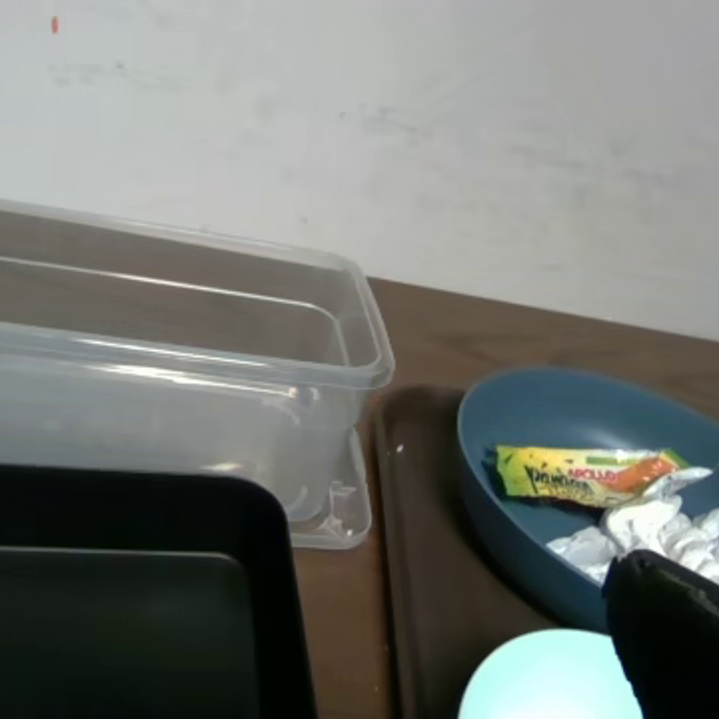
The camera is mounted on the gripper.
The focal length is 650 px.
How far ahead of the fingertips is the large blue plate at (534, 408), measured along the gripper's pointing direction?
A: 3 inches
B: 21 inches
C: 6 inches
D: 11 inches
D: 11 inches
In the left-right direction, how far is the white tissue at (644, 526) from the fingers?
A: 7 inches left
B: 7 inches right
B: 7 inches right
For the large blue plate at (534, 408), what's the left/right correction for the gripper?
A: 6 inches left
B: 6 inches right
B: 6 inches right
